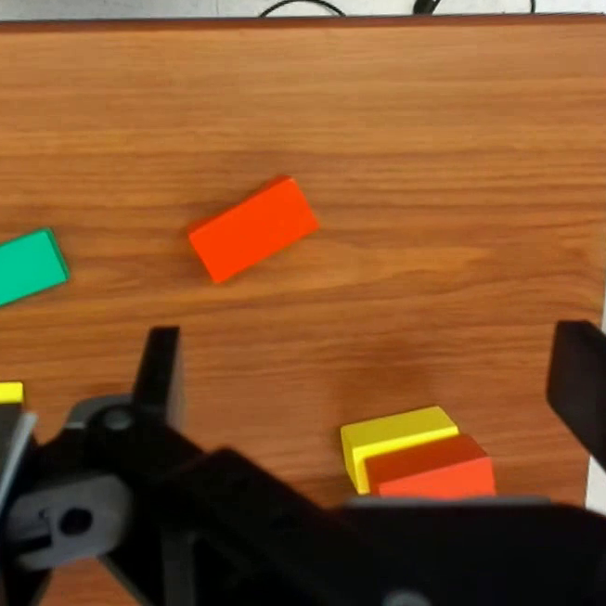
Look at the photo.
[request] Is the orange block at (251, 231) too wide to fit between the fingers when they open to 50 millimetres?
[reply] No.
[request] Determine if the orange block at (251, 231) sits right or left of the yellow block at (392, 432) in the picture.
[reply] left
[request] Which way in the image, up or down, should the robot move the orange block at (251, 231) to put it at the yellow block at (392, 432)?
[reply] down
